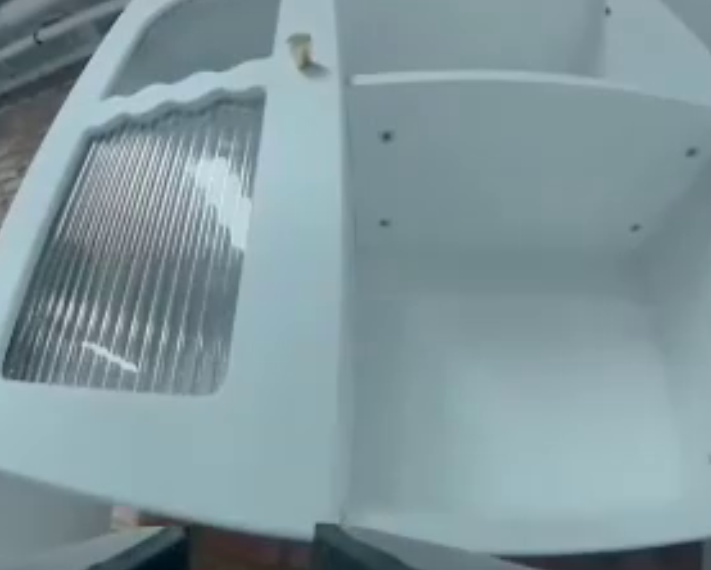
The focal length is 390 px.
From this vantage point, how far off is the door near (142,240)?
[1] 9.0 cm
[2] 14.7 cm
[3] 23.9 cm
3
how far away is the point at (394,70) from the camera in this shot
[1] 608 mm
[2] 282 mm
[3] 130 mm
1
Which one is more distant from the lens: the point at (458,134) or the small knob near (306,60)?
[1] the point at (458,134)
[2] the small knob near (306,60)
1
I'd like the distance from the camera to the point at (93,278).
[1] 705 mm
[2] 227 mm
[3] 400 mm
2
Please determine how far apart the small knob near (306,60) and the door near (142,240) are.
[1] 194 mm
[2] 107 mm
1
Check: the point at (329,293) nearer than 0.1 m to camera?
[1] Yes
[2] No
2
